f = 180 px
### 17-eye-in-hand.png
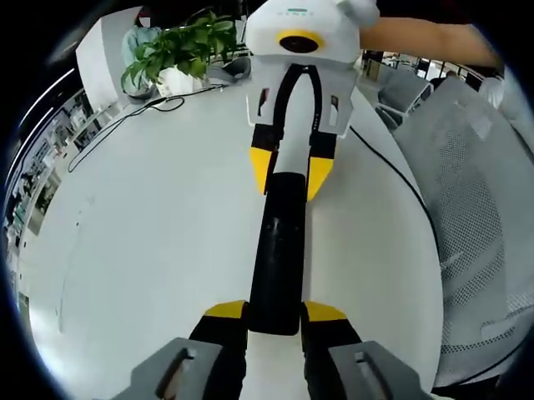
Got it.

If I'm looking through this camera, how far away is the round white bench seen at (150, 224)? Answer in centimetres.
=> 17.7
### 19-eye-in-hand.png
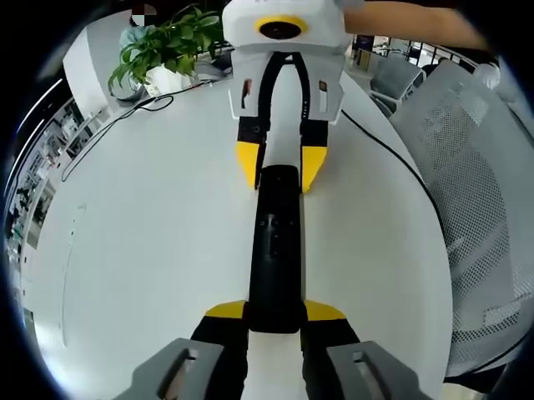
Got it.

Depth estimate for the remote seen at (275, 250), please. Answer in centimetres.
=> 12.9
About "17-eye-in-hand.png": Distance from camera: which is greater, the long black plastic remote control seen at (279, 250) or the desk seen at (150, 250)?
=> desk
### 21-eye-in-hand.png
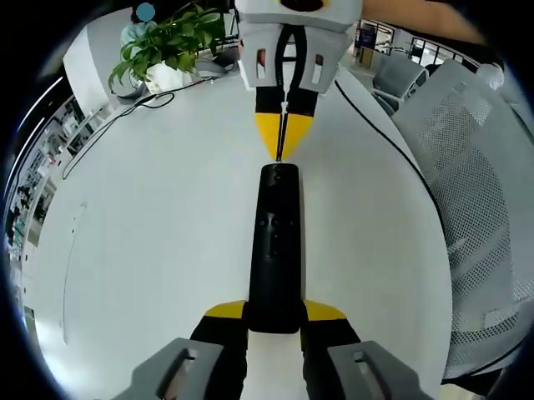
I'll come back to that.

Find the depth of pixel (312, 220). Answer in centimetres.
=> 16.1
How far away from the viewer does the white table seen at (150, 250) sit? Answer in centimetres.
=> 15.0
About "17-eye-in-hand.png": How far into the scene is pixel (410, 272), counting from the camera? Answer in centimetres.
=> 14.1
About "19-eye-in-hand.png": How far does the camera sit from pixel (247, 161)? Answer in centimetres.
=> 15.3
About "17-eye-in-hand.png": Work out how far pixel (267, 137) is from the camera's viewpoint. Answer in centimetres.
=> 14.3
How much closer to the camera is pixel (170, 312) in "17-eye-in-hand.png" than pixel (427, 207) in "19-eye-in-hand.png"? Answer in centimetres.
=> 3.7
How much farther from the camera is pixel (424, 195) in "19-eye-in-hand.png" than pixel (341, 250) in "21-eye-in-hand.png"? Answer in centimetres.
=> 2.8
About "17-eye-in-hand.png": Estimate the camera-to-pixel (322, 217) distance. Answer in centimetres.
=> 18.0
